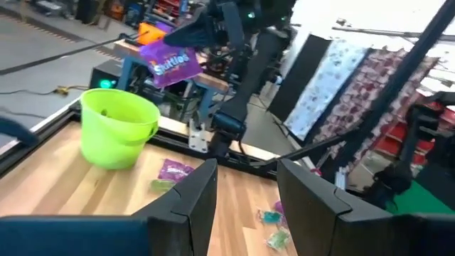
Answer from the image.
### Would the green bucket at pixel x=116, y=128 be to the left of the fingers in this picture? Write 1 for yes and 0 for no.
1

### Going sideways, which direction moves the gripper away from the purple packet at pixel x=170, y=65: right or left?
right

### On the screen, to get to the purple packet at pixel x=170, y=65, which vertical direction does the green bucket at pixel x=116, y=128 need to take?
up

